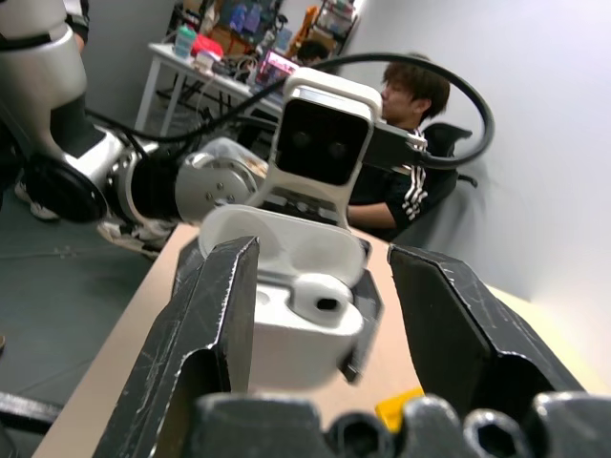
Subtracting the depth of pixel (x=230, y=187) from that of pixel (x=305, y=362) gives -147 mm.
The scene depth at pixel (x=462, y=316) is 66 mm.
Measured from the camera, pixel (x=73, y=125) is 278 mm away.
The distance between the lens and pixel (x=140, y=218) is 302 mm.
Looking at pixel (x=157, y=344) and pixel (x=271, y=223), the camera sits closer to pixel (x=157, y=344).
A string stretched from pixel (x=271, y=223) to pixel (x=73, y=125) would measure 211 mm.
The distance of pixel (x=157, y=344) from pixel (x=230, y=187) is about 214 mm.
